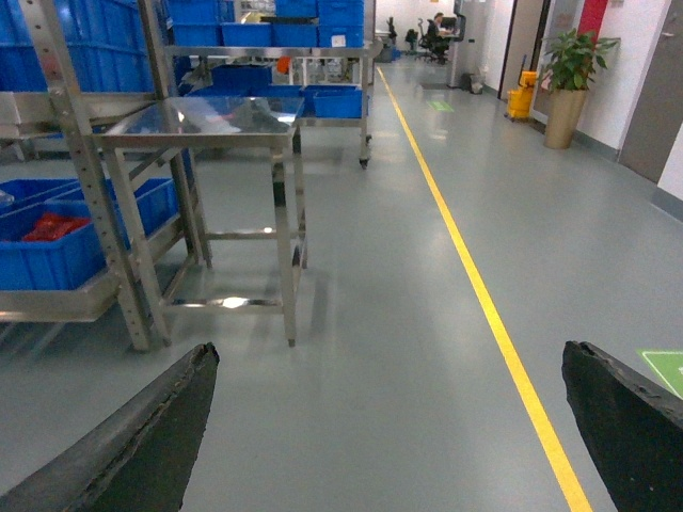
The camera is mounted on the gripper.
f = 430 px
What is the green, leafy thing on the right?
It is a potted plant in a tall tan planter.
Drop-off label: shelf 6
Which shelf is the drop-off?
Shelf 6
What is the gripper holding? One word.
Nothing
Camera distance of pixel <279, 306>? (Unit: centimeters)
150 cm
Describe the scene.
This is a long indoor work area with a smooth grey floor and a yellow line running along it. Metal racks with blue bins and a metal table stand on the left, while a potted plant and a yellow object are by the wall on the right. Two dark gripper fingers show at the bottom edges, and a person sits in the far background.
